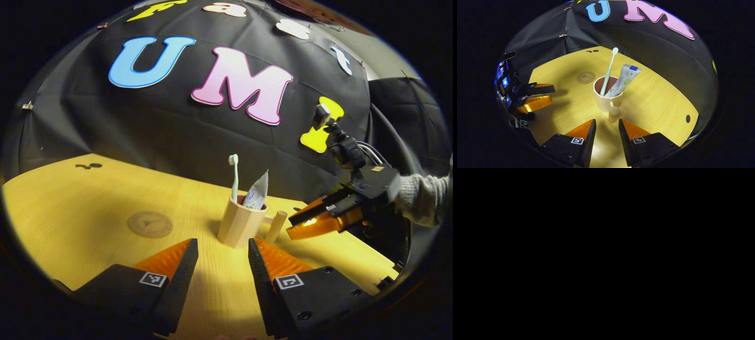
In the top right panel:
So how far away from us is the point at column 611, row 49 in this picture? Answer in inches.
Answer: 24.1 inches
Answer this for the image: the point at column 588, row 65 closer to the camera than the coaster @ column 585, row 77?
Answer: no
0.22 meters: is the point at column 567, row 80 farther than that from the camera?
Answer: yes
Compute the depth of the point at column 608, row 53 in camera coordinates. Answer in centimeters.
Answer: 55.0 centimeters
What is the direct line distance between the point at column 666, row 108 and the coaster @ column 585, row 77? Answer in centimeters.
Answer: 39.1 centimeters
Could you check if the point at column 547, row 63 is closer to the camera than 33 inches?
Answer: yes
